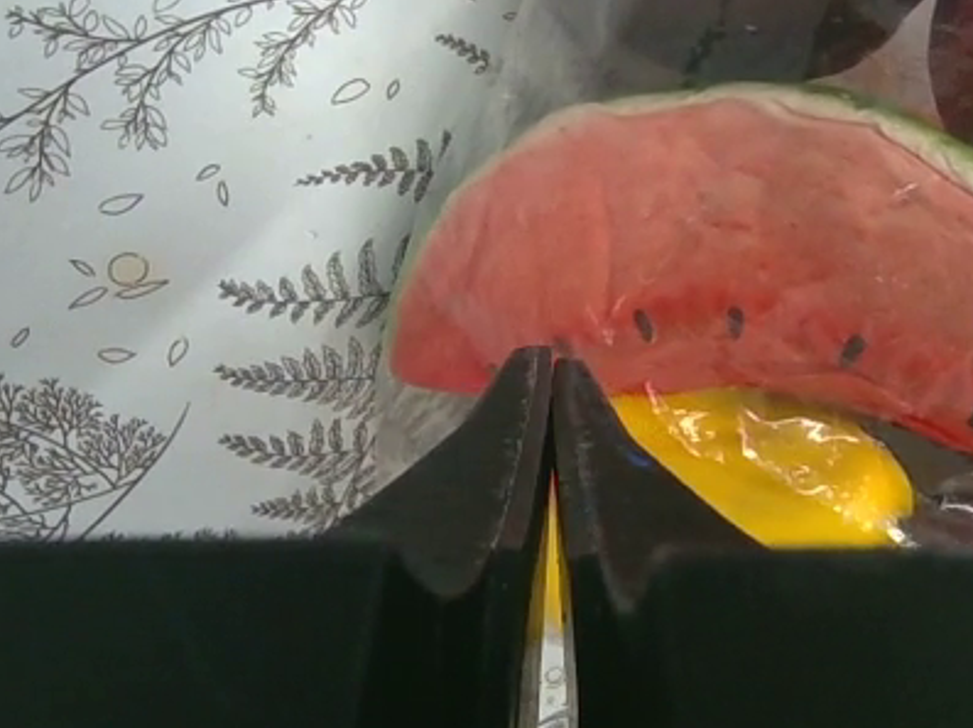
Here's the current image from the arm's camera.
Which of the image's two halves, left or right, should you print if you want the watermelon slice at (x=775, y=251) in the print?
Answer: right
If the photo is cropped starting at the upper edge, would the watermelon slice at (x=775, y=251) be removed before the lemon at (x=763, y=471)?
Answer: yes
Would nudging the camera rightward bring the watermelon slice at (x=775, y=251) closer to the middle of the view?
Answer: yes
Rejecting the object shown higher in the frame, which of the watermelon slice at (x=775, y=251) or the lemon at (x=763, y=471) would be chosen?
Answer: the lemon
